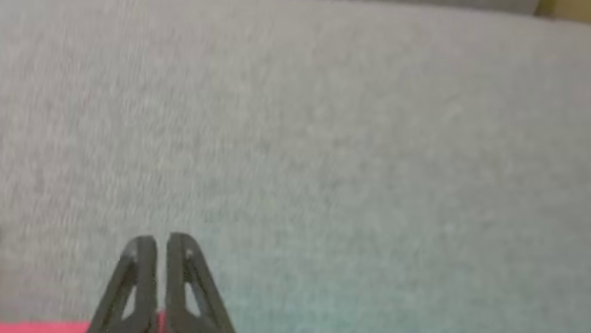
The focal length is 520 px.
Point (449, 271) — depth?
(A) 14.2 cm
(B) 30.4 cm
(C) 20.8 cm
A
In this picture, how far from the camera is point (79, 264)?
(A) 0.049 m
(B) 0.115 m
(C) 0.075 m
B
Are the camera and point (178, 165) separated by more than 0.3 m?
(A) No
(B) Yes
A
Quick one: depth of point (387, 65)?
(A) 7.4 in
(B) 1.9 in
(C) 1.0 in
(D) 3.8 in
A
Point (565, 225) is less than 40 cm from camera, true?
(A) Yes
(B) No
A
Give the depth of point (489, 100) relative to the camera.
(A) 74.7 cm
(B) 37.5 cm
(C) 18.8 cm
C
